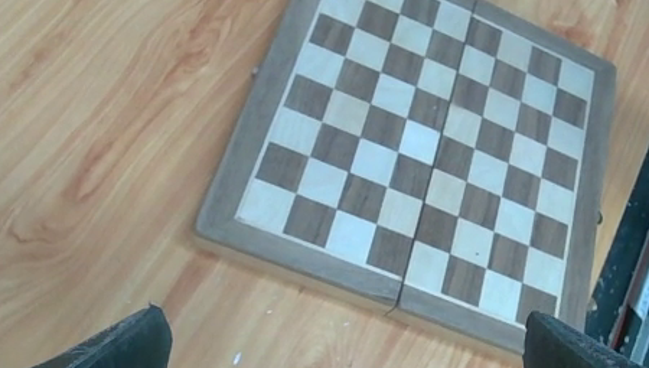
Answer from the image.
Out of the spot at (5, 71) and the spot at (599, 10), which one is the farther away?
The spot at (599, 10)
what is distance of the spot at (120, 351) to the camera
(in millimeters)
117 millimeters
Along the viewing direction, how far away is the spot at (18, 254) (millimeters)?
393 millimeters
At what distance from the camera does the spot at (81, 250) appear (millimeters)?
404 millimeters
What's the length of the vector from the spot at (120, 351) to the spot at (5, 71) (millimeters)?
385 millimeters
I'm checking: the spot at (87, 196) further than 990 millimeters from the camera? Write 1 for yes and 0 for no.
0
